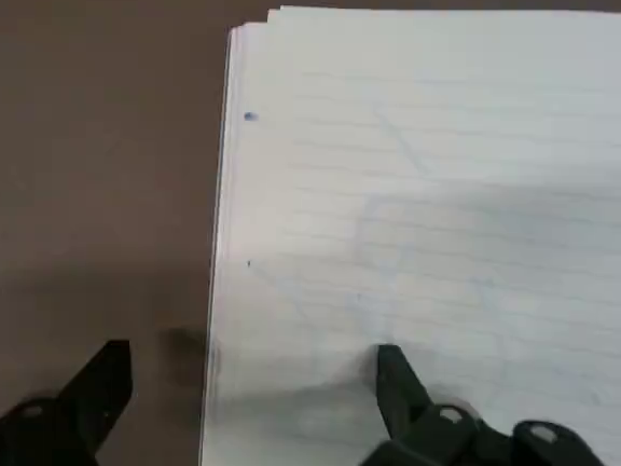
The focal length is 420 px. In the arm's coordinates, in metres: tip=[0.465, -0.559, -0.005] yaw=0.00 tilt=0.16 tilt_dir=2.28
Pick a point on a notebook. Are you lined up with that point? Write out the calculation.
Notebook: at (421, 180)
Going straight down, the gripper lands at: (255, 348)
Gap right in the picture: about 0.058 m
Gap up in the picture: about 0.061 m
Picture right, in the arm's axes = (cos(yaw), sin(yaw)) = (cos(0.00), sin(0.00)) = (1.000, 0.000)
Picture up, in the arm's axes = (-sin(yaw), cos(yaw)) = (0.000, 1.000)
Move = gap right * picture right + gap up * picture up = 0.058 * (1.000, 0.000) + 0.061 * (0.000, 1.000) = (0.058, 0.061) m
Target = tip + move = (0.465, -0.559) + (0.058, 0.061) = (0.523, -0.498) m
Distance to move = sqrt(0.058^2 + 0.061^2) = 0.084 m
Lined up (within 0.02 m)? 0.084 >= 0.02, so no
